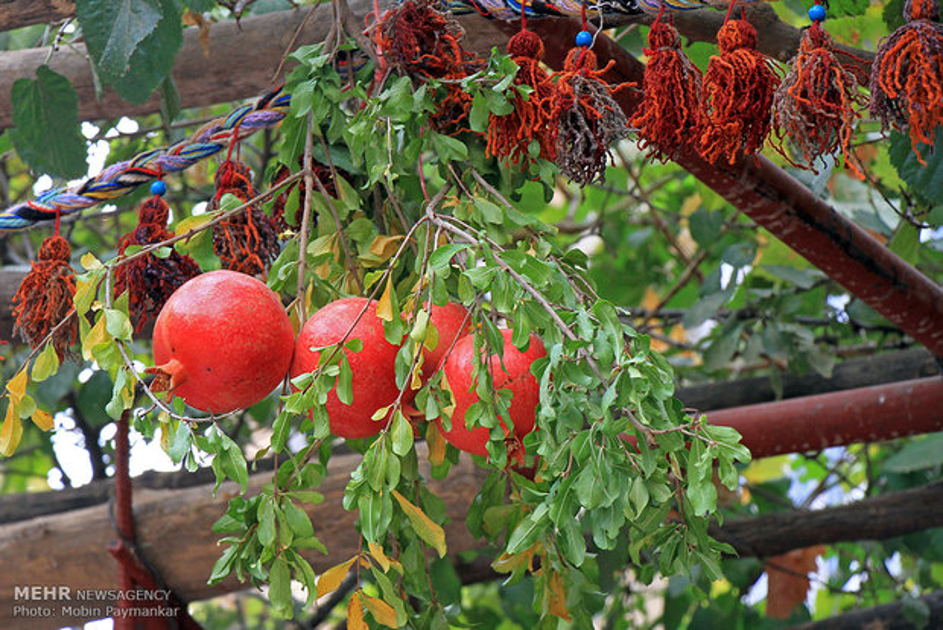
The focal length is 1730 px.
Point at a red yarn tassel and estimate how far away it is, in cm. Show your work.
Position in the image: (817, 102)
Opposite edges: (811, 166), (814, 22)
Span in the image = sqrt((814 - 811)^2 + (166 - 22)^2) = 144 px
True span ≈ 9.4 cm
Distance = focal length * true span / span in the image = 1730 * 9.4 / 144 = 112.9 cm
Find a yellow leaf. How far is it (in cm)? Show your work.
Position in the image: (423, 525)
Opposite edges: (393, 490), (444, 556)
Span in the image = sqrt((444 - 393)^2 + (556 - 490)^2) = 83 px
True span ≈ 5.6 cm
Distance = focal length * true span / span in the image = 1730 * 5.6 / 83 = 116.7 cm
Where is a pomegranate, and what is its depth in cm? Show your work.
Position in the image: (222, 341)
Opposite edges: (186, 400), (260, 282)
Span in the image = sqrt((260 - 186)^2 + (400 - 282)^2) = 139 px
True span ≈ 9.2 cm
Distance = focal length * true span / span in the image = 1730 * 9.2 / 139 = 114.5 cm
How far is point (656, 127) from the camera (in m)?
1.170
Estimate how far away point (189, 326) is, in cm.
113.2
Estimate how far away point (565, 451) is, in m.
1.068
